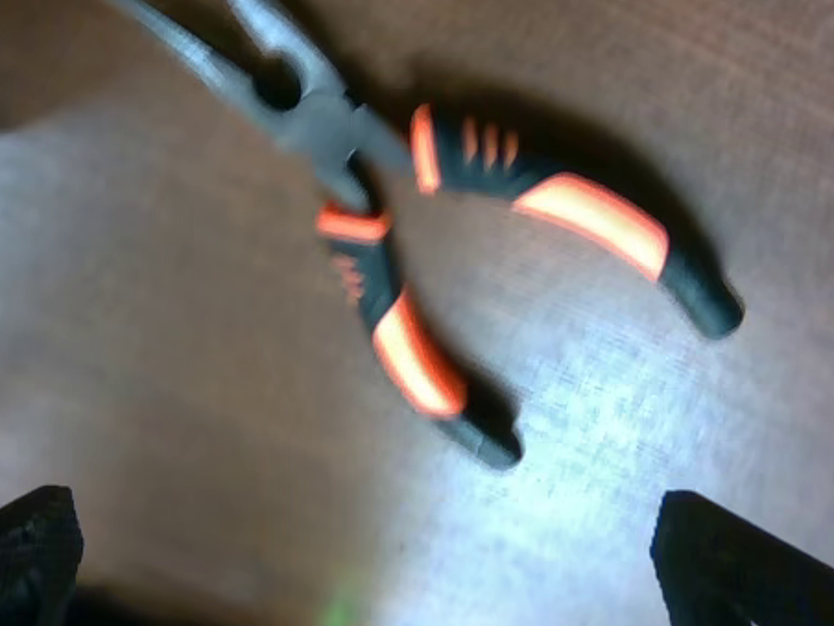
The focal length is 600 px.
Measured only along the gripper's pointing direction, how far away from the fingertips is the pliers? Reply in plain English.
Looks like 2.4 inches.
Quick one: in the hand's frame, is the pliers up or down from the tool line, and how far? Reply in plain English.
Jog 1.8 inches up.
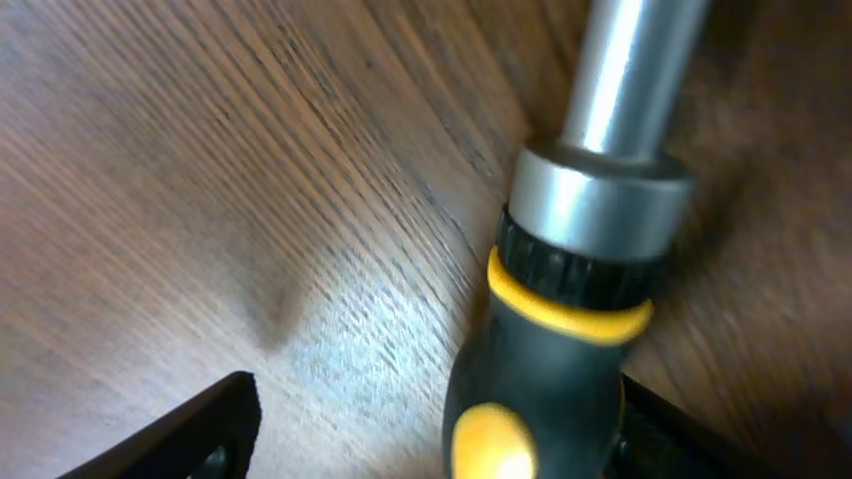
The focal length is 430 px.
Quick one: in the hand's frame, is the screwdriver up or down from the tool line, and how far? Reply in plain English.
Jog 2.1 inches up.
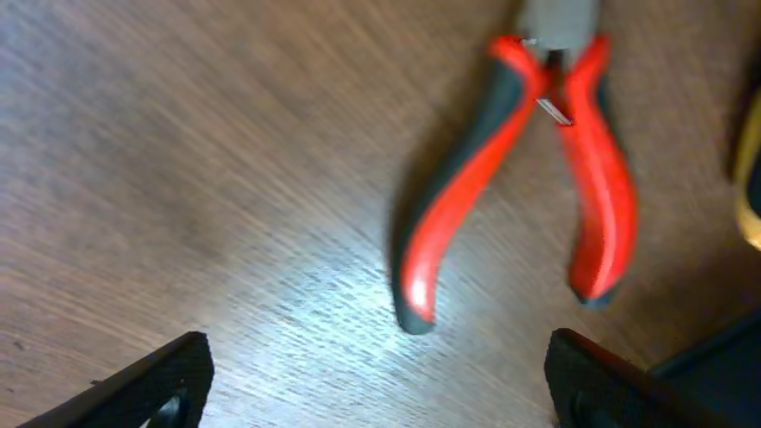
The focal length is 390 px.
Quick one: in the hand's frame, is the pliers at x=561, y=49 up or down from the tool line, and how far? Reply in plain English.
Jog 2.7 inches up.
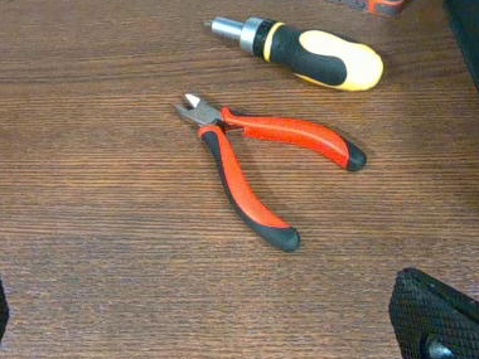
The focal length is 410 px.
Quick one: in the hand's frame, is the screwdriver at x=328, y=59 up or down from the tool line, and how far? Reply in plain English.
Jog 0.7 inches up.
